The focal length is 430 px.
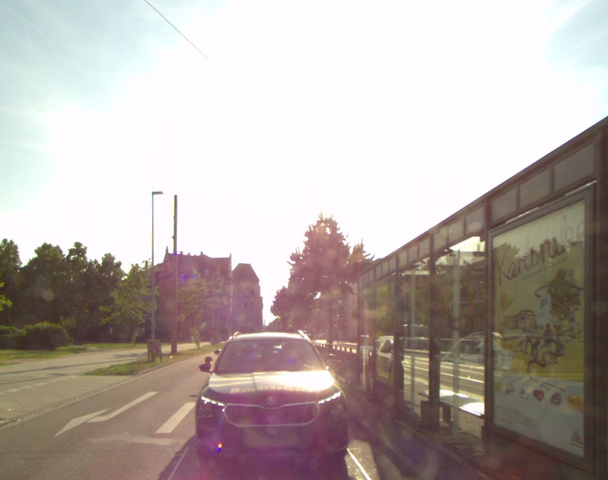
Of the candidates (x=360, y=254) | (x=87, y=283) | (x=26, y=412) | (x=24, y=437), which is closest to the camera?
(x=24, y=437)

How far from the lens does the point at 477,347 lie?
28.2m

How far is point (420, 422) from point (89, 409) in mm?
7217

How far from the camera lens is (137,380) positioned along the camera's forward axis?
14252 mm

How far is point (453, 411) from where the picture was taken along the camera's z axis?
487 cm

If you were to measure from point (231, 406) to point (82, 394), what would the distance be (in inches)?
348

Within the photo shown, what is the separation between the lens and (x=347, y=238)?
59.4 feet

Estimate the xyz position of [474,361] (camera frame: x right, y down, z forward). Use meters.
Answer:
(8.93, 6.50, 23.05)

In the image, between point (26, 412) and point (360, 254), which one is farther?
point (360, 254)

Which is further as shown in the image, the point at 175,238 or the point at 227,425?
the point at 175,238

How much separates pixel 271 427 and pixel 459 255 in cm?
265

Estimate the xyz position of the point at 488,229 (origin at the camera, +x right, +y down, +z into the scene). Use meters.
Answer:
(1.66, -0.05, 4.27)

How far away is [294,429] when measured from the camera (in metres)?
4.08

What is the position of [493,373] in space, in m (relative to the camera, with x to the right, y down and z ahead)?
(1.69, 1.21, 3.90)

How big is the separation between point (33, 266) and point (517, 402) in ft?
194

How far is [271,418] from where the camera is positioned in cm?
401

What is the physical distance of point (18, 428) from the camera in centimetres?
684

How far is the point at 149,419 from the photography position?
25.0 feet

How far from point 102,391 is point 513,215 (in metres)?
11.6

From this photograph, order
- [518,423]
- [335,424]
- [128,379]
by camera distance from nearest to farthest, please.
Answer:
[518,423], [335,424], [128,379]

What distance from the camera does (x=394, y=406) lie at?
657 centimetres

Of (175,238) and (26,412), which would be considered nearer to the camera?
(26,412)

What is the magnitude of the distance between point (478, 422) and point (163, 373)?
47.9ft
